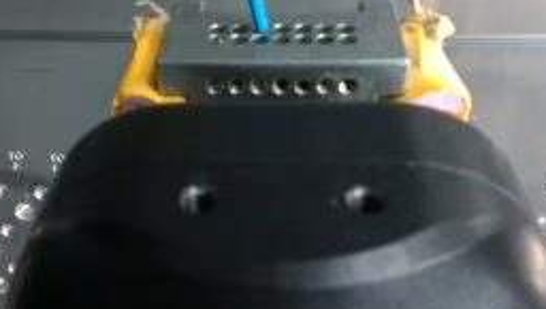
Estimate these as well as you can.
Q1. In this picture, how far from the camera is the grey connector located at <284, 56>? (in millimetres)
A1. 119 millimeters

Q2. In this picture, how far from the camera is the point at <530, 286>? (in millimetres)
A2. 77 millimeters

Q3. In this picture, how far from the camera is the point at <94, 286>? (in millimetres)
A3. 72 millimeters

Q4. In this picture, how far from the camera is the point at <169, 241>? (in millimetres)
A4. 72 millimeters

Q5. In this picture, how far from the camera is the point at <43, 273>? (in millimetres)
A5. 76 millimeters

Q6. In this picture, how far from the camera is the point at <71, 297>? (in millimetres)
A6. 73 millimeters

Q7. What's the 3D distance the point at <169, 241> to the grey connector located at <284, 56>? (in millimetres)
A7. 56 millimeters

Q8. Is the point at <483, 290> nearer the camera than the point at <37, 141>, or is it the reverse?
A8. the point at <483, 290>

